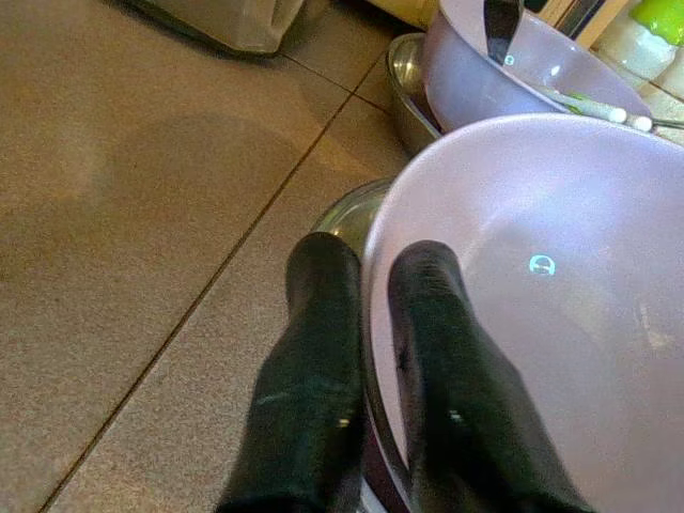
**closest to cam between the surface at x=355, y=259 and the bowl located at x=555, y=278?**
the surface at x=355, y=259

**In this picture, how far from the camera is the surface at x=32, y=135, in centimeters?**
16.1 centimeters

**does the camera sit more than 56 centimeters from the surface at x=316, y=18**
no

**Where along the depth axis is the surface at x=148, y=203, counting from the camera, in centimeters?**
16.2 centimeters

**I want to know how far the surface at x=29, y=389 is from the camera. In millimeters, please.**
112 millimeters

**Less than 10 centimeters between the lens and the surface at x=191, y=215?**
no

